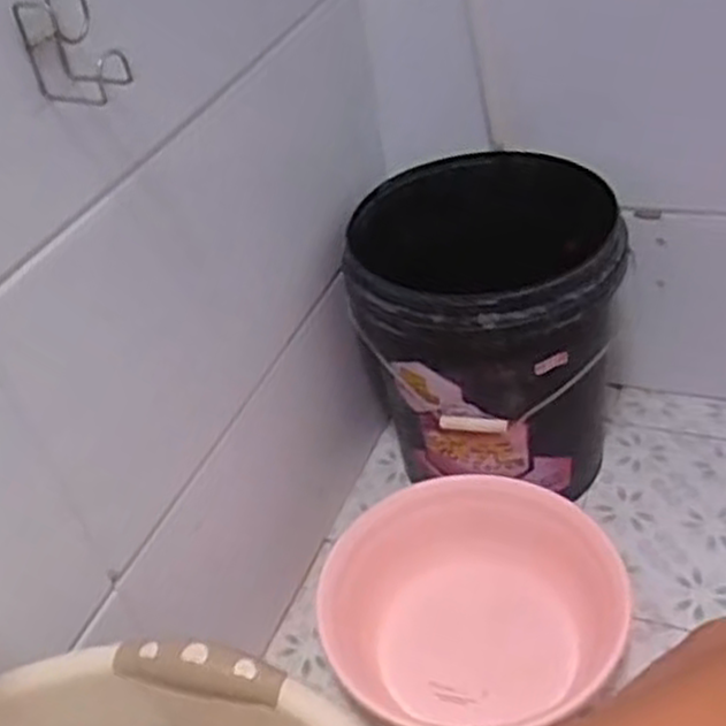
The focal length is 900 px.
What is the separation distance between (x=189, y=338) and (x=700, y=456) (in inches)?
26.98

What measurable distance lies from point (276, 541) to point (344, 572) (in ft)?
0.484

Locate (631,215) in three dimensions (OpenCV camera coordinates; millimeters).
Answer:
(337, -186, 1142)

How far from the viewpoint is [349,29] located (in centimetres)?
122.4

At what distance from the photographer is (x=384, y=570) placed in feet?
3.550

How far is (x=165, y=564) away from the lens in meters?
1.076

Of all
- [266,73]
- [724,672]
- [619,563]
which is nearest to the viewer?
[724,672]

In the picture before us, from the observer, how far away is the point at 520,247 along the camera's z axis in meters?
1.197

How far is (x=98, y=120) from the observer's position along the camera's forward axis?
0.711 m

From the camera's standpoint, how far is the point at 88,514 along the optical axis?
974 mm

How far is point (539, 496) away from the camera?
41.88 inches

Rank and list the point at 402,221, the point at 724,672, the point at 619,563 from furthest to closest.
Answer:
the point at 402,221 → the point at 619,563 → the point at 724,672

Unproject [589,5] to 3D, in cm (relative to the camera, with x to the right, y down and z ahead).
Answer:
(26.4, -41.7, 105.2)

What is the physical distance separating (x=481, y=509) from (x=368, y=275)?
0.317 metres

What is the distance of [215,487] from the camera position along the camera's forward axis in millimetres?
1123

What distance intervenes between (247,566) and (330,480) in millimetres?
171

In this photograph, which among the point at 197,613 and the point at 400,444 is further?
the point at 400,444

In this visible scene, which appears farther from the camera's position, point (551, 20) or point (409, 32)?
point (409, 32)

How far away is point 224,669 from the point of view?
54.8cm

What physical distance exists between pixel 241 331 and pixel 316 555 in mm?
324

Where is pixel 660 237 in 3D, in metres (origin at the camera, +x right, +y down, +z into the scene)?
(0.371, -0.156, 1.132)

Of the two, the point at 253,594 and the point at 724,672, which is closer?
the point at 724,672

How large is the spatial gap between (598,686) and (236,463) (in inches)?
19.71
